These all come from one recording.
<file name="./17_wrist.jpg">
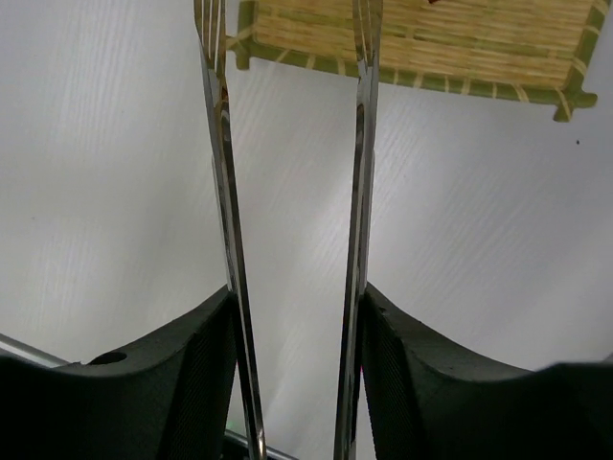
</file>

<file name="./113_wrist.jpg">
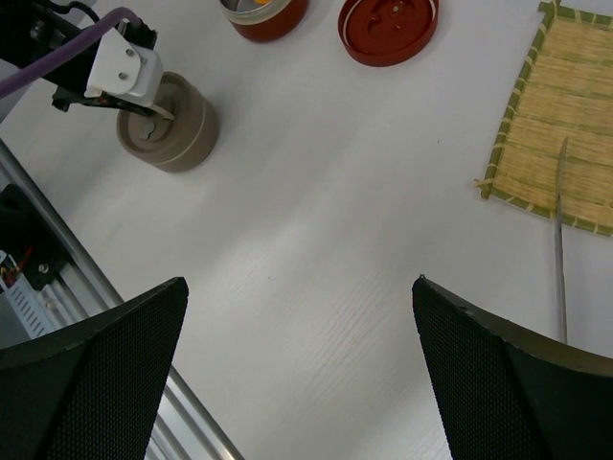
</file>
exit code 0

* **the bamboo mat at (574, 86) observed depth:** 362 mm.
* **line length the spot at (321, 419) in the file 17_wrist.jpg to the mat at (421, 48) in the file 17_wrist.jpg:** 354 mm.
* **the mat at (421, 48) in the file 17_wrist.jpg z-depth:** 232 mm.
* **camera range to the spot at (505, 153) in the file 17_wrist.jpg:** 260 mm.
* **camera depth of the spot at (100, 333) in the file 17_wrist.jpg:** 371 mm.
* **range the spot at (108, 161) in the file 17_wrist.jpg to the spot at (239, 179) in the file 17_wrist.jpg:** 105 mm.
